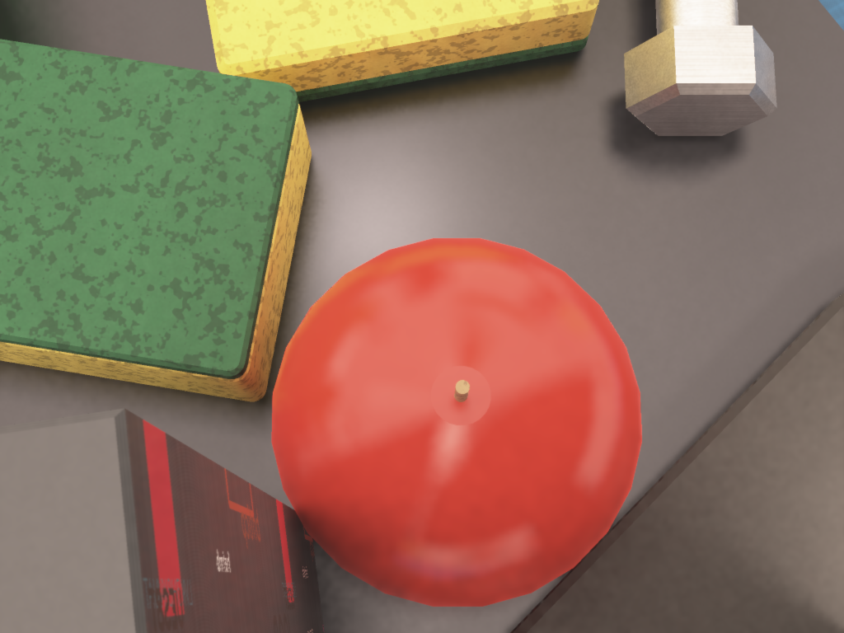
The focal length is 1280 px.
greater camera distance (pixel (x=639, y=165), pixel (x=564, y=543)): pixel (x=639, y=165)
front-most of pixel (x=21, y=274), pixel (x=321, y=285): pixel (x=21, y=274)
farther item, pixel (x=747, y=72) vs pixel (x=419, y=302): pixel (x=747, y=72)
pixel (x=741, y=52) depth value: 291 mm
